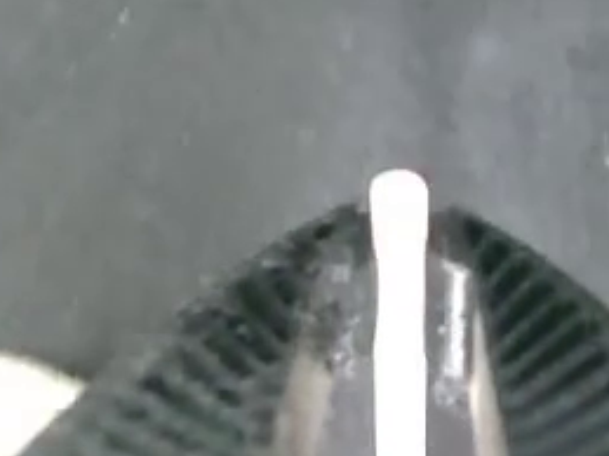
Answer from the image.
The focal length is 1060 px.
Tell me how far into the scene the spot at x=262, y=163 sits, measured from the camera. The spot at x=262, y=163 sits about 6.3 inches away.
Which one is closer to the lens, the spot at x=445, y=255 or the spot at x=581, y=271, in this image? Should be the spot at x=445, y=255.
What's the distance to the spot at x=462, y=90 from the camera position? Estimated at 5.8 inches.
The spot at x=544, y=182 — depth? 6.1 inches, roughly.
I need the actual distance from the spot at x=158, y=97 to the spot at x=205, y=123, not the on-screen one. Close to 0.3 inches.
